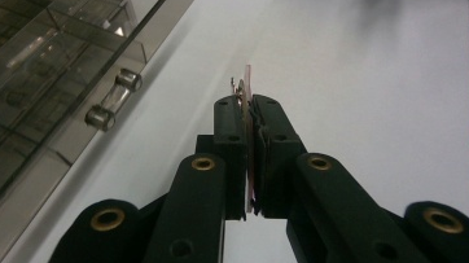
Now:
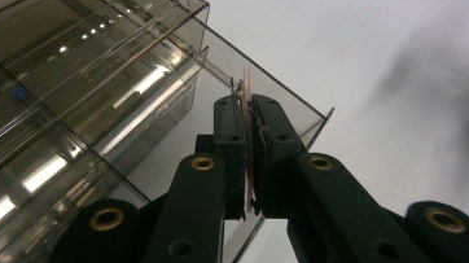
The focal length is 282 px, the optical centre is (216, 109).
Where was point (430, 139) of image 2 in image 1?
[337, 4]
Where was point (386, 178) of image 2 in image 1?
[303, 36]
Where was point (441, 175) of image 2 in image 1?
[348, 25]
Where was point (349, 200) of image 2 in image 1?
on the gripper
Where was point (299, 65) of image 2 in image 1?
out of view
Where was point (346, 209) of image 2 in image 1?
on the gripper
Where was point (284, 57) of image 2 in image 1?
out of view
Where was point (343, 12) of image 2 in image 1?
out of view
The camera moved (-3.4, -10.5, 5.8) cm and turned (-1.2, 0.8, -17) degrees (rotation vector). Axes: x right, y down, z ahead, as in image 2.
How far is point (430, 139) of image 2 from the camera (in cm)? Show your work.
Match in image 1: (337, 4)
Lens distortion: small
Without the rotation = (337, 4) rotated by (1.2, -0.8, 17) degrees = (359, 38)
Disparity in y = 38 - 139 = -101 px
Pixels from centre = 38 - 109 = -71 px
Depth = (focal length · move down - pixels from centre · move ahead) / disparity = (282 · (-10.5) - (-71) · 5.8) / (-101) = (-2961 - (-411.8)) / (-101) = -2549.2 / (-101) = 25.2 cm
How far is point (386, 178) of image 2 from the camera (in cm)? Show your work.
Match in image 1: (303, 36)
Lens distortion: small
Without the rotation = (303, 36) rotated by (1.2, -0.8, 17) degrees = (318, 58)
Disparity in y = 58 - 178 = -120 px
Pixels from centre = 58 - 109 = -51 px
Depth = (focal length · move down - pixels from centre · move ahead) / disparity = (282 · (-10.5) - (-51) · 5.8) / (-120) = (-2961 - (-295.8)) / (-120) = -2665.2 / (-120) = 22.2 cm
